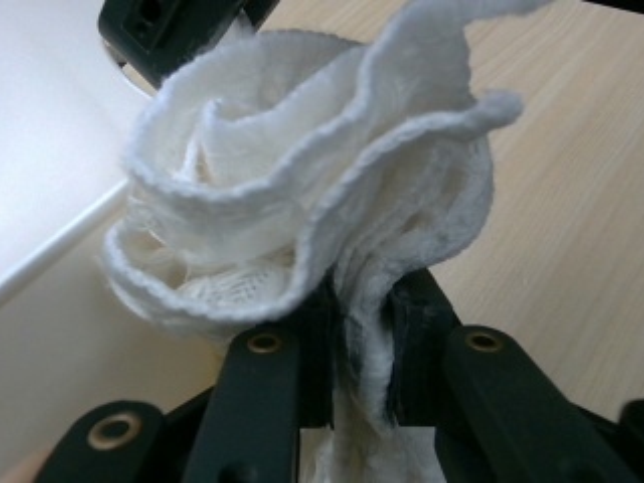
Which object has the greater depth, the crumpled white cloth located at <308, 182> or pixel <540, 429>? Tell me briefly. The crumpled white cloth located at <308, 182> is the farther one.
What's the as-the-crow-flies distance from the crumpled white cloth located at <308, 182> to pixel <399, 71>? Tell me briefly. The distance is about 2.5 cm.
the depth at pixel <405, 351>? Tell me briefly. Roughly 7.7 cm.
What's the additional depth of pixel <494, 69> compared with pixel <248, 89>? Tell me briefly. Just about 21.0 cm.
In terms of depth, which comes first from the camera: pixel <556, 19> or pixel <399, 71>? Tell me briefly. Looks like pixel <399, 71>.
